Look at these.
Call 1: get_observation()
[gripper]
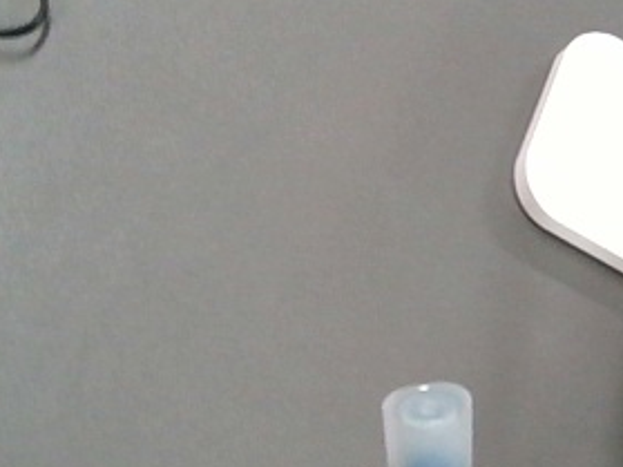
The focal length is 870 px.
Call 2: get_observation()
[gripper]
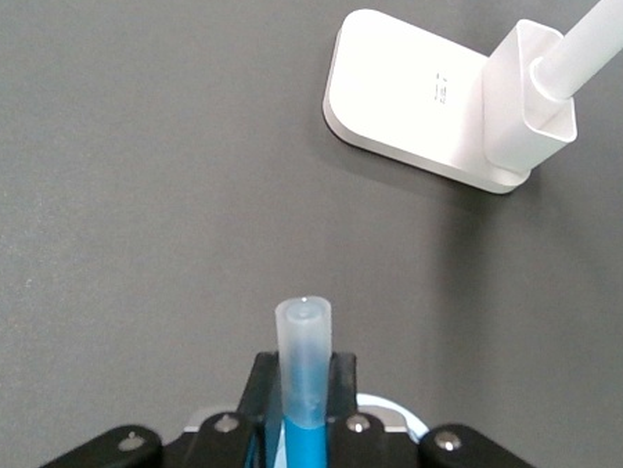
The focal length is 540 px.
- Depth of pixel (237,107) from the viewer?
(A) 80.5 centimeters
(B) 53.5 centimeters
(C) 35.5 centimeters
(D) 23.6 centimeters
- (C) 35.5 centimeters
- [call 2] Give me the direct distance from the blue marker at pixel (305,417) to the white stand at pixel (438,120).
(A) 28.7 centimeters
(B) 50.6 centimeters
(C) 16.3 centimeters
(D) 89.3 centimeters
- (A) 28.7 centimeters
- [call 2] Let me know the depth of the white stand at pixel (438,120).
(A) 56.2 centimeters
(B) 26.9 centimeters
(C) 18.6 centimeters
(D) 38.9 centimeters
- (D) 38.9 centimeters
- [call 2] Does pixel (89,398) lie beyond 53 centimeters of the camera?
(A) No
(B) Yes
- (A) No
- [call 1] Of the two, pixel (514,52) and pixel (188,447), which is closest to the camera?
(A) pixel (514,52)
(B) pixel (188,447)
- (B) pixel (188,447)
